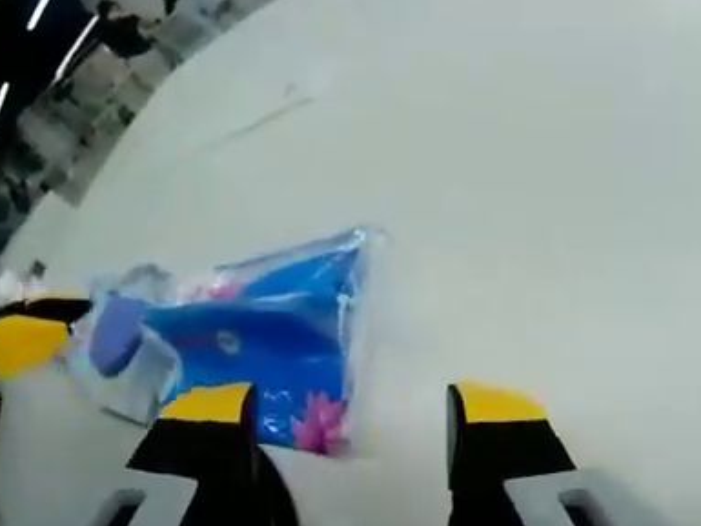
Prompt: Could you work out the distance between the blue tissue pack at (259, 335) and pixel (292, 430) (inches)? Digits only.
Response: 2

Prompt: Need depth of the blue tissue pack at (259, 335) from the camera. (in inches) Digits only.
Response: 7

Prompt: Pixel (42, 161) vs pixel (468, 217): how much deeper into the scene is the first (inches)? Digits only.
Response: 137

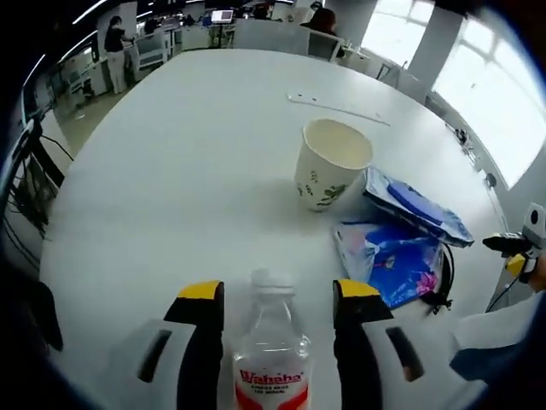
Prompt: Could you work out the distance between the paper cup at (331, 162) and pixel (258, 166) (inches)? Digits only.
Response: 4

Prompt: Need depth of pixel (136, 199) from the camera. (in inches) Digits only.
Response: 6

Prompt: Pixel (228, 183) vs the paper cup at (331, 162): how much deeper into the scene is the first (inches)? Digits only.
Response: 3

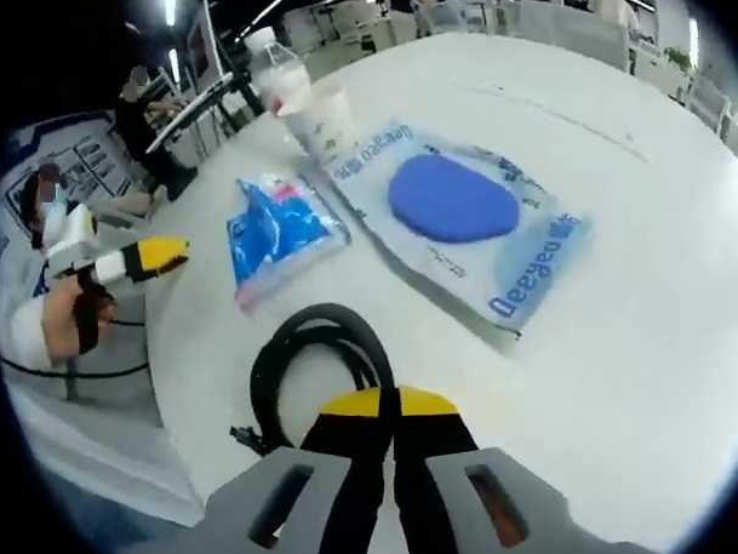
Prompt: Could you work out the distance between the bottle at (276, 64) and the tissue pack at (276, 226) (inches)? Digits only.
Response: 7

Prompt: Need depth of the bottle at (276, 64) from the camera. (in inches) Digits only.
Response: 7

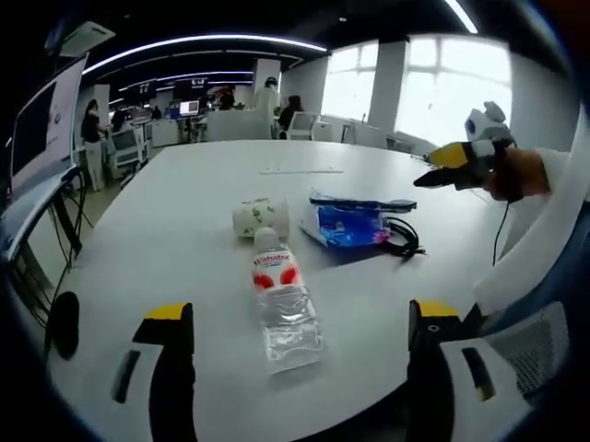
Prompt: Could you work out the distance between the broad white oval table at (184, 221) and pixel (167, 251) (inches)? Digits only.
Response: 3

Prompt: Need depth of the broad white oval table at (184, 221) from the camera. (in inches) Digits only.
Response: 12

